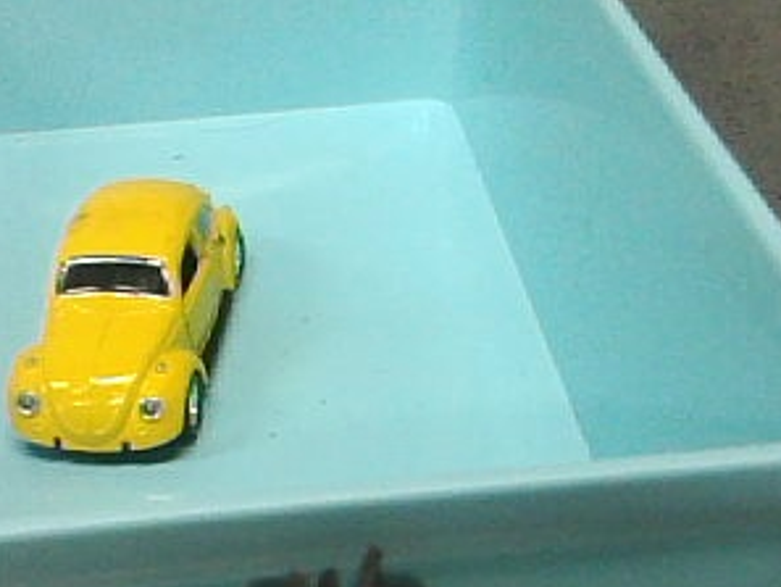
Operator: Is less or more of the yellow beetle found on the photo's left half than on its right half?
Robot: more
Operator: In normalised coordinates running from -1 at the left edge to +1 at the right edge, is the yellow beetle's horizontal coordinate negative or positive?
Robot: negative
